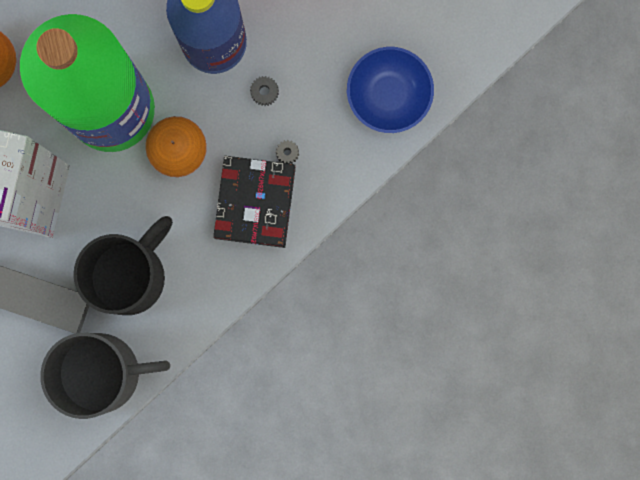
Question: depth of the bowl near (390, 89)
(in meters) Digits only.
Answer: 1.47

Question: How far off is the mug near (122, 271) from the gear near (267, 97)? (in meters) Digits only.
Answer: 0.22

Question: Camera-to-gear near (267, 97) range? (in meters) Digits only.
Answer: 1.46

Question: what's the real distance the bowl near (390, 89) to point (110, 287)
(in meters) Digits only.
Answer: 0.34

Question: Kindly provide the distance between point (382, 89) and point (552, 94). (in meters) Digits only.
Answer: 0.80

Question: How far is the mug near (122, 271) from me, looking through this camera? (in meters) Digits only.
Answer: 1.46

Question: what is distance of point (110, 287) to the camera
(in meters) Digits only.
Answer: 1.46

Question: Point (382, 89) is less than 4 m from camera, true? (yes/no)
Answer: Yes

